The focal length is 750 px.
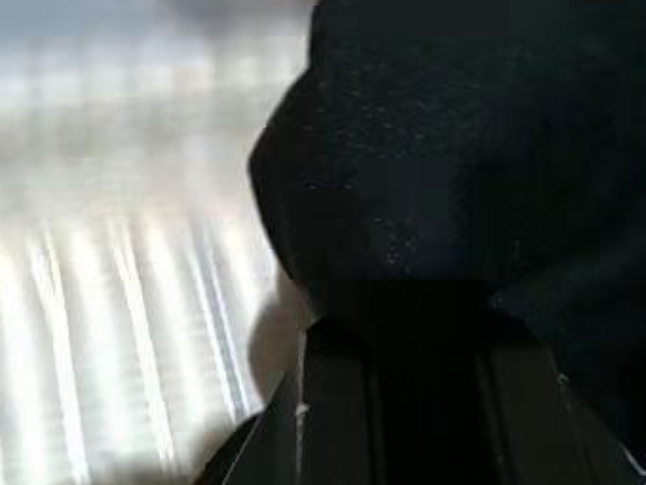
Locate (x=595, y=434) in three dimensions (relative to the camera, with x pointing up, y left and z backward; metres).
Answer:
(-0.022, -0.031, -0.085)

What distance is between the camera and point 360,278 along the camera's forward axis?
104mm

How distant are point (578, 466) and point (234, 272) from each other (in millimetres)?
194

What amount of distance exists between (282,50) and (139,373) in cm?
11.2

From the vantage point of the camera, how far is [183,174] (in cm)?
23.5

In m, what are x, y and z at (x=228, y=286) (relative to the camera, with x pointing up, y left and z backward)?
(-0.015, 0.032, -0.260)

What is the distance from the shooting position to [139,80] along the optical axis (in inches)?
8.26

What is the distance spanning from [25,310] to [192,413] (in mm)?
64

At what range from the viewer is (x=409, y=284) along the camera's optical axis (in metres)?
0.103

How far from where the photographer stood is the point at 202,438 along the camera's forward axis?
238mm

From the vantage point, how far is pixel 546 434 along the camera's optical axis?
8.2 cm

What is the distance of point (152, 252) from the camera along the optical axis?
25.6cm

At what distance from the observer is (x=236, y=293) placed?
260mm

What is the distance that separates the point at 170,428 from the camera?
0.237m

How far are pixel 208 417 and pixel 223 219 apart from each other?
6.7cm

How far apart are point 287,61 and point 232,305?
0.087 metres

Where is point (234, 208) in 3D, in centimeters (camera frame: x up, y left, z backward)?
(1.2, 3.0, -25.5)

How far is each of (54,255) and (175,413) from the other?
0.214ft
